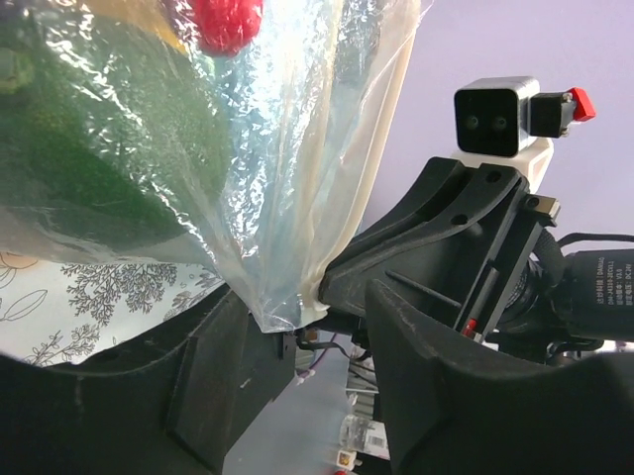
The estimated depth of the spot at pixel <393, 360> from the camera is 10.7 cm.
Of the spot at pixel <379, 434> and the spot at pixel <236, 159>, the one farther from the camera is the spot at pixel <379, 434>.
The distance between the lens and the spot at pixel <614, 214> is 62.4 cm.
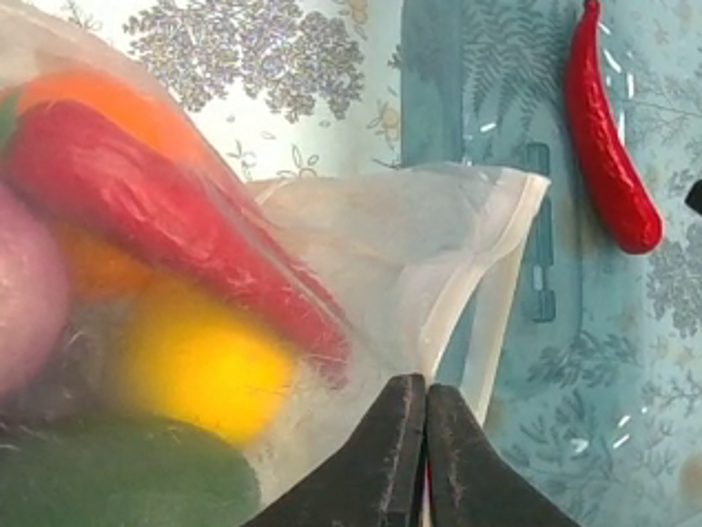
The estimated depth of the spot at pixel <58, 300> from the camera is 26.2 cm.
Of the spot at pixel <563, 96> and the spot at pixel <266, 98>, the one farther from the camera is the spot at pixel <563, 96>.
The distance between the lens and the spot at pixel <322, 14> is 42.8 cm.
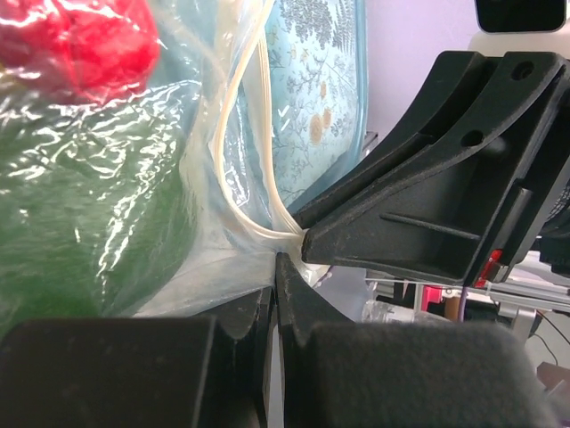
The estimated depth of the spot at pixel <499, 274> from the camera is 15.4 cm.
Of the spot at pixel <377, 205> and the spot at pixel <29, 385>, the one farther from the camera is the spot at pixel <377, 205>.
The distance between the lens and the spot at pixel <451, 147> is 13.8 cm.
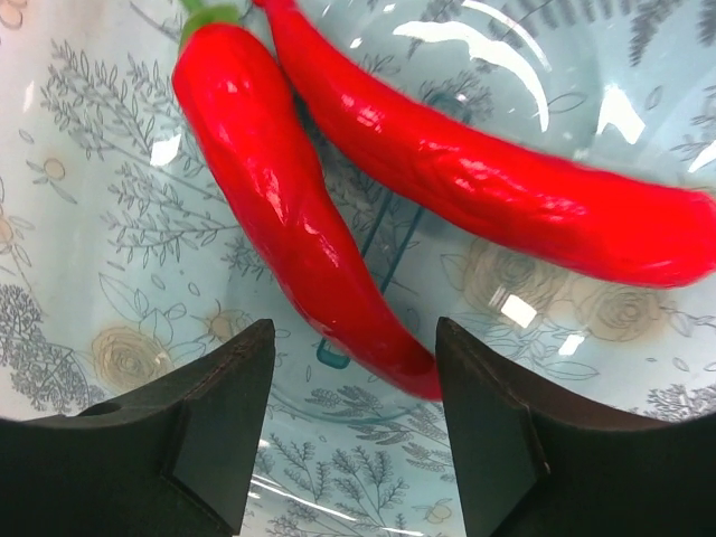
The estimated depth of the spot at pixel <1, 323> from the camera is 20.0 cm.
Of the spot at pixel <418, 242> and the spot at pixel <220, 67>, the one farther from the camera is the spot at pixel <418, 242>.
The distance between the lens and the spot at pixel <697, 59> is 12.8 cm.
